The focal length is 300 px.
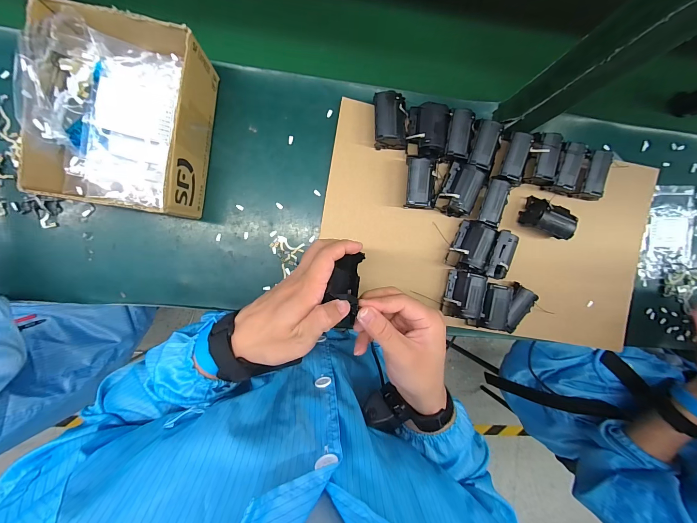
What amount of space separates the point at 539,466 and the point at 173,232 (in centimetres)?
155.2

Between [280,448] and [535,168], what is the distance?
469 mm

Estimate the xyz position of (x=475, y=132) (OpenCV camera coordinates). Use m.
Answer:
(0.177, -0.179, 0.415)

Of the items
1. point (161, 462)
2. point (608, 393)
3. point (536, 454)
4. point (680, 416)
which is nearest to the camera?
point (161, 462)

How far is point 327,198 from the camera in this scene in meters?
0.428

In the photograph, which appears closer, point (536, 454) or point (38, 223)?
point (38, 223)

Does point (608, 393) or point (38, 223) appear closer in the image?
point (38, 223)

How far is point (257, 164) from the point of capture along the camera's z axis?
0.422 metres

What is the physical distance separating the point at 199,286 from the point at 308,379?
0.670 ft

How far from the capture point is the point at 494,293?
1.399 feet

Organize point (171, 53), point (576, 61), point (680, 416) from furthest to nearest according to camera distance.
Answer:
point (680, 416) > point (171, 53) > point (576, 61)

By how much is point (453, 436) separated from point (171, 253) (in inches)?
17.07

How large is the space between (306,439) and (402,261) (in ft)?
0.900

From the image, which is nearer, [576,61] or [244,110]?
[576,61]

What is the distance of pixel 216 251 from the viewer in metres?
0.422

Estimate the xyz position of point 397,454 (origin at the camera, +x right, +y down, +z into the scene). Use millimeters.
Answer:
(49, 194, 299)

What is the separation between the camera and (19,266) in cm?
40.7

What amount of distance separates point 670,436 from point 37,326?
1.053m

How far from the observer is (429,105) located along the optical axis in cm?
40.5

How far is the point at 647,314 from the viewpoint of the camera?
19.55 inches

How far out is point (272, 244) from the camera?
430mm

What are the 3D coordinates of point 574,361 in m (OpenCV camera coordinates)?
(0.467, 0.207, 0.614)

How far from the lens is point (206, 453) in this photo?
22.7 centimetres
